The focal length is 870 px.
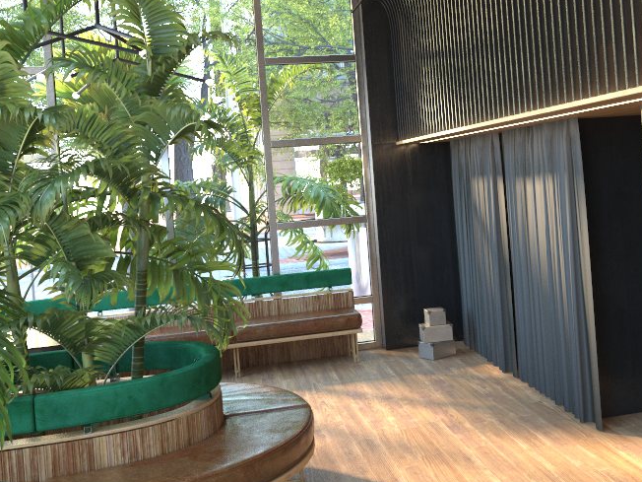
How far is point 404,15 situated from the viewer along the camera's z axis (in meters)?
7.95

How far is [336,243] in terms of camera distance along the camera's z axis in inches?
350

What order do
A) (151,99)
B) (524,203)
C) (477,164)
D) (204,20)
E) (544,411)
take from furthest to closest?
(204,20) → (477,164) → (524,203) → (544,411) → (151,99)

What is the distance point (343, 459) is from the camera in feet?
18.3

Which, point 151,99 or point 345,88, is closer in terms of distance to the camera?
point 151,99

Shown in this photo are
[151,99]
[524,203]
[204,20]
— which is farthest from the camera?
[204,20]

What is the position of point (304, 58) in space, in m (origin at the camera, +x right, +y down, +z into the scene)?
(-0.17, -1.81, 8.66)

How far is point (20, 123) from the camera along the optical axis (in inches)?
184

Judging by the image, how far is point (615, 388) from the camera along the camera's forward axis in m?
5.81

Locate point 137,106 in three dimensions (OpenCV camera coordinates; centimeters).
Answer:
(-102, -75, 501)

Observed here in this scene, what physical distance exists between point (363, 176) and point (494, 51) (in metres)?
3.43

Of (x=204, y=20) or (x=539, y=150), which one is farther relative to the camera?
(x=204, y=20)

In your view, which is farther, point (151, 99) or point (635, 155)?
point (635, 155)

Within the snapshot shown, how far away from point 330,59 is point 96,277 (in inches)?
185

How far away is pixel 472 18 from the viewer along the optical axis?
19.7ft

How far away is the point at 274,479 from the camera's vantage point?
4410 mm

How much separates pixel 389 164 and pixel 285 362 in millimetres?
2173

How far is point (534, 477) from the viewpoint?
4.89 metres

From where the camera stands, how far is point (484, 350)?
795cm

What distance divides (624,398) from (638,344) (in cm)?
38

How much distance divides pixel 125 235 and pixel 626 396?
3.43m

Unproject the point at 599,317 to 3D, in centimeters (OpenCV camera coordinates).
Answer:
(187, 52, 576)

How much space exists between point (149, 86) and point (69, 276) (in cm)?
114
